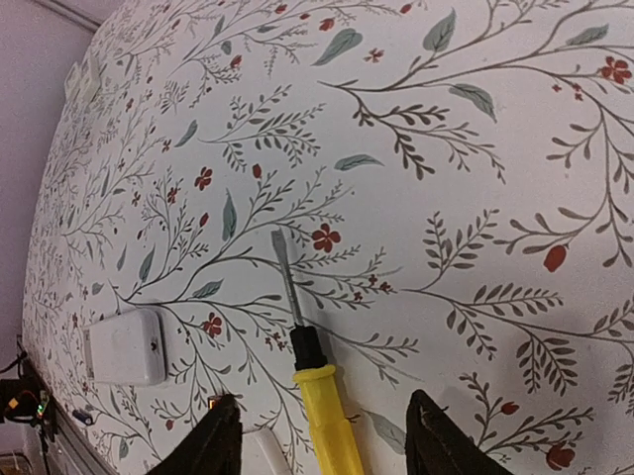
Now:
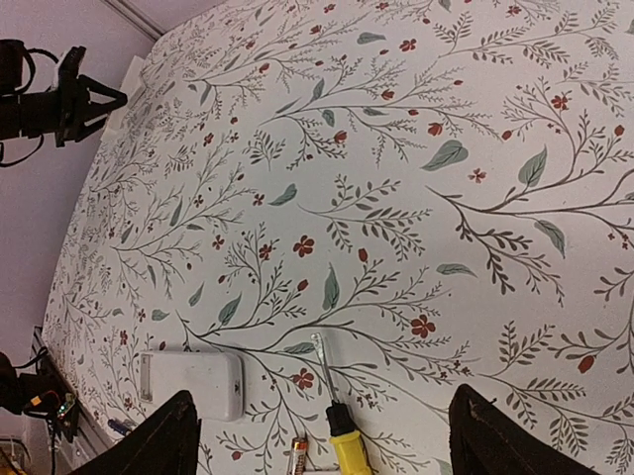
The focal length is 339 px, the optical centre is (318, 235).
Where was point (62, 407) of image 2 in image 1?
[40, 406]
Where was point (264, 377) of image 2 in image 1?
[179, 330]
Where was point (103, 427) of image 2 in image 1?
[72, 419]
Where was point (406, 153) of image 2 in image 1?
[297, 56]
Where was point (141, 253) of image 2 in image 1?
[81, 232]
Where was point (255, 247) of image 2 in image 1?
[164, 194]
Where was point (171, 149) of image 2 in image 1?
[102, 125]
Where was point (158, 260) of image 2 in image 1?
[94, 234]
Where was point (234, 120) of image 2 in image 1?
[149, 79]
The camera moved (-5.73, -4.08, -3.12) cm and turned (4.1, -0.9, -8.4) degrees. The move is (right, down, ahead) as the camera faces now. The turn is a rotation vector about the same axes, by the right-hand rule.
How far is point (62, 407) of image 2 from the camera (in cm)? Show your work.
In image 1: (40, 406)
Lens distortion: too large to triangulate
Estimated depth ≈ 34.8 cm
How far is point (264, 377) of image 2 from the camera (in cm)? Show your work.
In image 1: (179, 330)
Lens distortion: too large to triangulate
Estimated depth ≈ 23.1 cm
